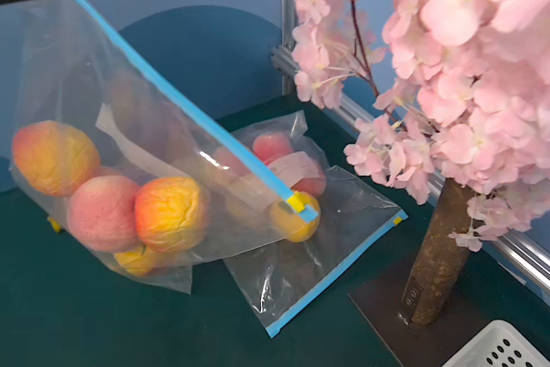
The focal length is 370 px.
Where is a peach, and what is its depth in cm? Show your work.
Pixel: (169, 200)
Endpoints: (171, 177), (171, 252)
Size in pixels = 252 - 177 = 75 px
Physical size ~ 7.9 cm
Depth = focal length * physical size / size in pixels = 370 * 7.9 / 75 = 39.0 cm
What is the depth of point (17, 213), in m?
0.578
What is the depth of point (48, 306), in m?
0.481
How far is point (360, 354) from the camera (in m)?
0.473
